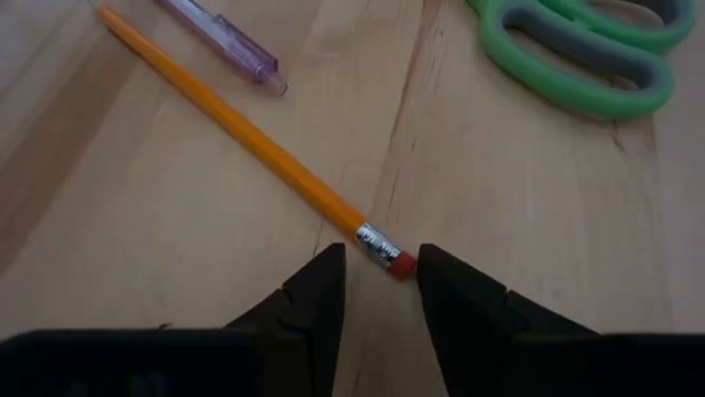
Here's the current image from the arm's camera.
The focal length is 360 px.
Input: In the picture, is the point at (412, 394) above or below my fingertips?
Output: Below.
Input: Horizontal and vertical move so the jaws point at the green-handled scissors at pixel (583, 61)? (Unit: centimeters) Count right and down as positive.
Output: [7.9, -6.0]
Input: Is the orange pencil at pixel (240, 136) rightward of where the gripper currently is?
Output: No.
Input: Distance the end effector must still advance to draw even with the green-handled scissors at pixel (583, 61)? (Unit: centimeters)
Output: 5.2
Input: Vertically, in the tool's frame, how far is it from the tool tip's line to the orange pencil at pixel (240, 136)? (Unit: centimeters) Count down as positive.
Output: -3.5
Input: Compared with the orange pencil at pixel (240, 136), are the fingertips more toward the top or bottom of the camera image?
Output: Bottom.
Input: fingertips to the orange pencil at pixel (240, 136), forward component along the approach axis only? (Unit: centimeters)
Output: 2.5
